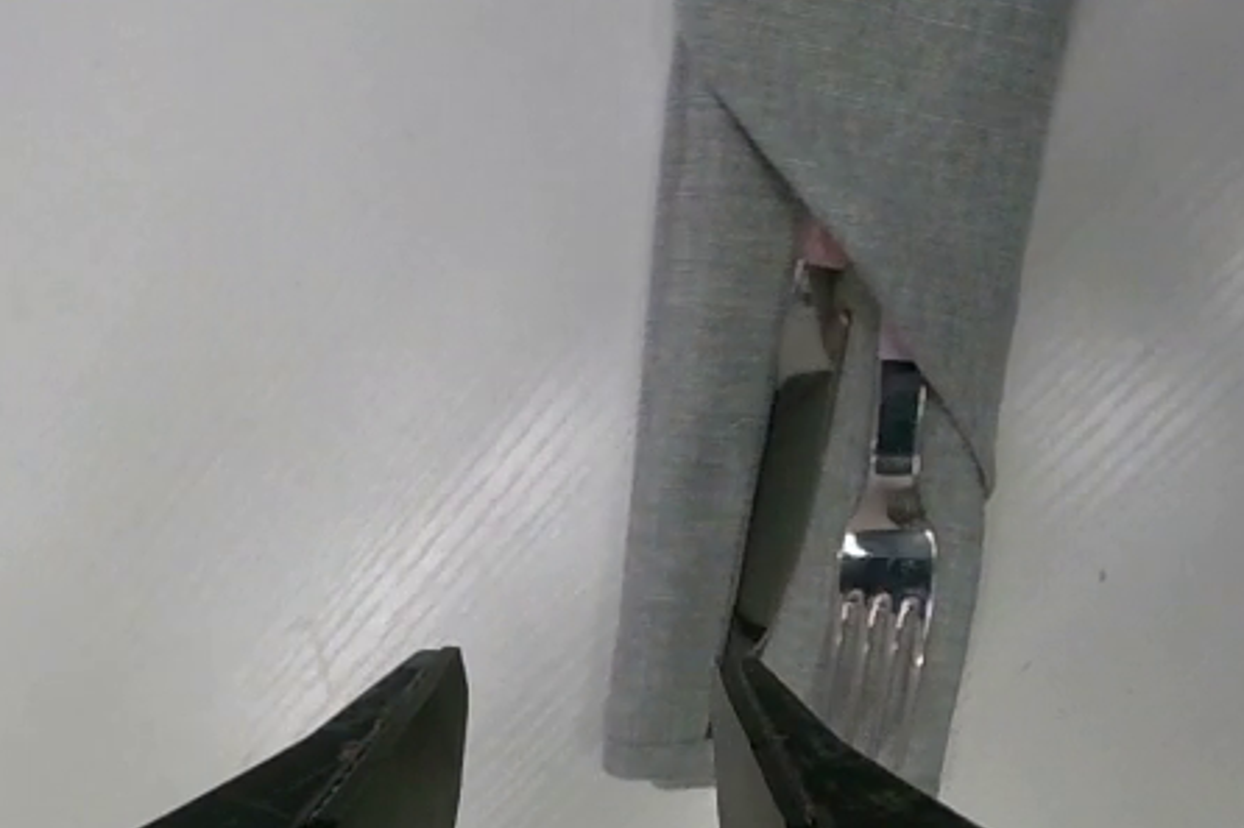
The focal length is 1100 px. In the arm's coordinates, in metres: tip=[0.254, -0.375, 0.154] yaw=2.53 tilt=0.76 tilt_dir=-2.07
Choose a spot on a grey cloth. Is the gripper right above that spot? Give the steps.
Grey cloth: at (871, 15)
Where the gripper would land: (656, 551)
Gap right in the image ~ 0.049 m
Gap up in the image ~ 0.120 m
Image right, in the arm's axes = (cos(yaw), sin(yaw)) = (cos(2.53), sin(2.53)) = (-0.819, 0.574)
Image up, in the arm's axes = (-sin(yaw), cos(yaw)) = (-0.574, -0.819)
Move = gap right * image right + gap up * image up = 0.049 * (-0.819, 0.574) + 0.120 * (-0.574, -0.819) = (-0.109, -0.070) m
New position = tip + move = (0.254, -0.375) + (-0.109, -0.070) = (0.145, -0.445) m
Distance to move = sqrt((-0.109)**2 + (-0.070)**2) = 0.130 m
Lined up (within 0.02 m)? 0.130 >= 0.02, so no
